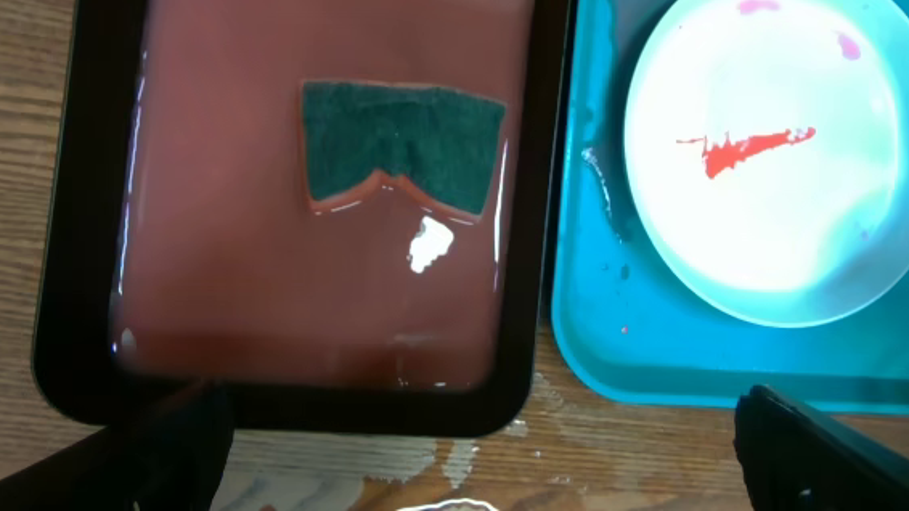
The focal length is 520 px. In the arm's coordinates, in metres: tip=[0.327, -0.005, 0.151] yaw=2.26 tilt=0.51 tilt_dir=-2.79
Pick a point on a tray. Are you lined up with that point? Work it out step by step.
Tray: pixel (656, 349)
Where the gripper would land: (423, 300)
Offset right in the image ≈ 0.121 m
Offset up in the image ≈ -0.027 m
Image right, in the arm's axes = (cos(yaw), sin(yaw)) = (cos(2.26), sin(2.26)) = (-0.636, 0.772)
Image up, in the arm's axes = (-sin(yaw), cos(yaw)) = (-0.772, -0.636)
Move = offset right · image right + offset up · image up = 0.121 · (-0.636, 0.772) + (-0.027) · (-0.772, -0.636) = (-0.056, 0.111) m
New position = tip + move = (0.327, -0.005) + (-0.056, 0.111) = (0.271, 0.106) m
Length of the move = √((-0.056)² + 0.111²) = 0.124 m
Lined up (within 0.02 m)? 0.124 ≥ 0.02, so no
